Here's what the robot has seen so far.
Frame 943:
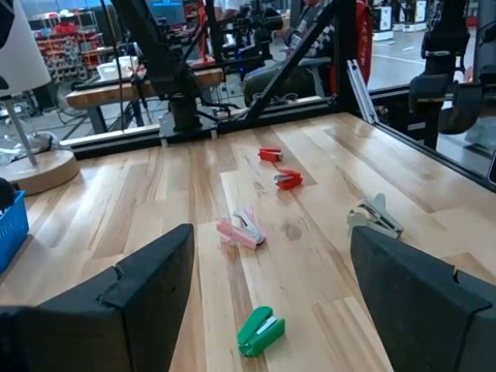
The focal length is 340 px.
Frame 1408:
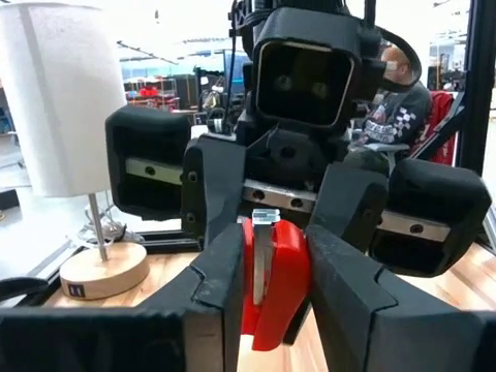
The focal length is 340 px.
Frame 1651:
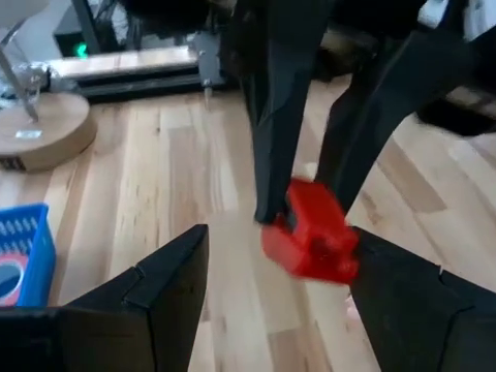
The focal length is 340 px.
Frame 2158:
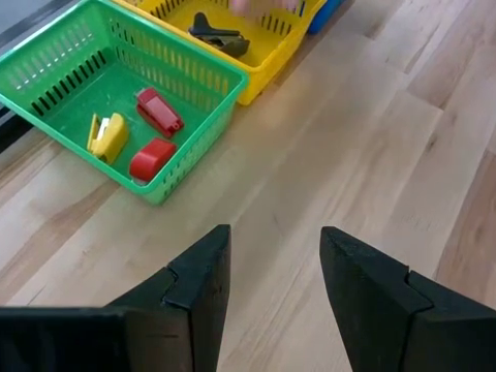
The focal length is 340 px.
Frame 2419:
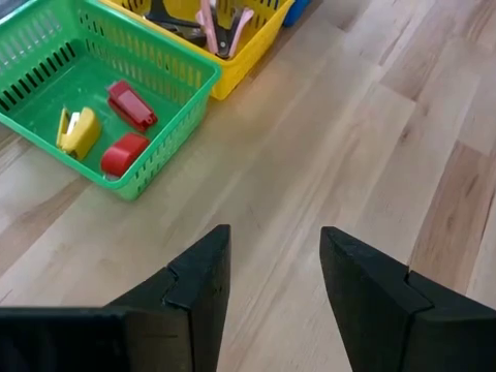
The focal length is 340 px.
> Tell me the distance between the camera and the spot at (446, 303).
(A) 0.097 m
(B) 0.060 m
(B) 0.060 m
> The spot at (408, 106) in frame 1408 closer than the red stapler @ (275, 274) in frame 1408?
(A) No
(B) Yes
(A) No
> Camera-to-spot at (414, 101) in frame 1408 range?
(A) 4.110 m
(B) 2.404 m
(B) 2.404 m
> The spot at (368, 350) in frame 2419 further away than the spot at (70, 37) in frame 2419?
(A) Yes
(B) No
(B) No
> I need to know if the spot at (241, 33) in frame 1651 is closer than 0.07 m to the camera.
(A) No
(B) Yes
(A) No
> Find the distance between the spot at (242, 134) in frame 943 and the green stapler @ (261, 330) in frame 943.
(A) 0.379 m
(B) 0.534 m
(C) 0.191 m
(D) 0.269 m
(B) 0.534 m
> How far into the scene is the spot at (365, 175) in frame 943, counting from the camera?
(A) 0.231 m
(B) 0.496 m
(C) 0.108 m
(B) 0.496 m
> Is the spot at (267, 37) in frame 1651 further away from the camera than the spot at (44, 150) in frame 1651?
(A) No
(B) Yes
(A) No
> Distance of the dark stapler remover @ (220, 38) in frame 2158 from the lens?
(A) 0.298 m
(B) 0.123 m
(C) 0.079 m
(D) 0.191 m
(A) 0.298 m
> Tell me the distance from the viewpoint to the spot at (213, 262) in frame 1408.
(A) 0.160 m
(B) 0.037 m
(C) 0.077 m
(C) 0.077 m
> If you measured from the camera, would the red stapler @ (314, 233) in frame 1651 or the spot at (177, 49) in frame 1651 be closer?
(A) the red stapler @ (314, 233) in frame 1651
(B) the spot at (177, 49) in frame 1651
(A) the red stapler @ (314, 233) in frame 1651
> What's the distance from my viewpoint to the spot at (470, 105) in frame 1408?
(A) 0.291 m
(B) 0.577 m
(B) 0.577 m
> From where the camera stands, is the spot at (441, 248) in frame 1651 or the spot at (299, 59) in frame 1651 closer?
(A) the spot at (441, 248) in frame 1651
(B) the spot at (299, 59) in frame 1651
(B) the spot at (299, 59) in frame 1651
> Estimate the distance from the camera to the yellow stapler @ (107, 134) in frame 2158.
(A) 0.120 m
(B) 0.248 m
(B) 0.248 m
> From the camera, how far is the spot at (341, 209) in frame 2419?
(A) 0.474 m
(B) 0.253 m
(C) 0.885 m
(B) 0.253 m
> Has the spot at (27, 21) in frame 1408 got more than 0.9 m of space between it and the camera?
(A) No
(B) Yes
(A) No
